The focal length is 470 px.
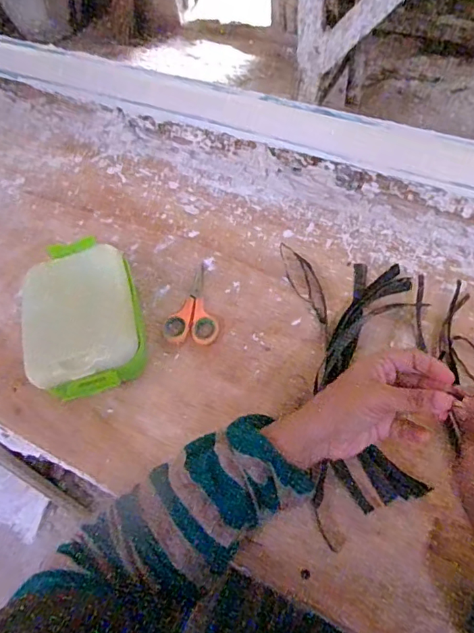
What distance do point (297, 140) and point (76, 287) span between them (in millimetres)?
388

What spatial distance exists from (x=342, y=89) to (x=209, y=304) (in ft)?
6.30

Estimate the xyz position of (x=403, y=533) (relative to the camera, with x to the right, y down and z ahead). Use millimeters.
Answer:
(145, 188, 409)

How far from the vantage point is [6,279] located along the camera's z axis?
0.61 m

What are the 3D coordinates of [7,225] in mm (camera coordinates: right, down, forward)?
(-326, -129, 670)

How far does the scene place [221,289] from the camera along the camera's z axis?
573 mm

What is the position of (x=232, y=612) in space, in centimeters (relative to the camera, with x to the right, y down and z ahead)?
(-0.4, 24.3, 38.7)

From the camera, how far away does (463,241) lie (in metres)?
0.59

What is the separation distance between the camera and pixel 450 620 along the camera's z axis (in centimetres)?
36.6

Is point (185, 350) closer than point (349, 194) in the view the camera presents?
Yes

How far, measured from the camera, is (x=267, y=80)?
2.34 metres

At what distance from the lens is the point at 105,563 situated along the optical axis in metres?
0.36

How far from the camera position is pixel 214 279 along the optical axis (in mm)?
583

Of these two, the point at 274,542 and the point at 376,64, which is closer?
the point at 274,542

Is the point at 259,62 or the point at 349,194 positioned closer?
the point at 349,194

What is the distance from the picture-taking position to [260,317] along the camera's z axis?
549mm

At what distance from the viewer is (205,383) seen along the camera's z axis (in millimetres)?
507

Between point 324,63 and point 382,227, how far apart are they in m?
1.06

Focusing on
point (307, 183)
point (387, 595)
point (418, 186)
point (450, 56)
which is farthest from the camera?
point (450, 56)

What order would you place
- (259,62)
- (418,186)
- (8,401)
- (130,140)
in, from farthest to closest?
1. (259,62)
2. (130,140)
3. (418,186)
4. (8,401)

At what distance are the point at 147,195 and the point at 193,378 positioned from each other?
310mm

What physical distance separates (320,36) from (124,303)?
1254 mm

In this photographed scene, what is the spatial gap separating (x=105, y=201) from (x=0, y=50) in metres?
0.43
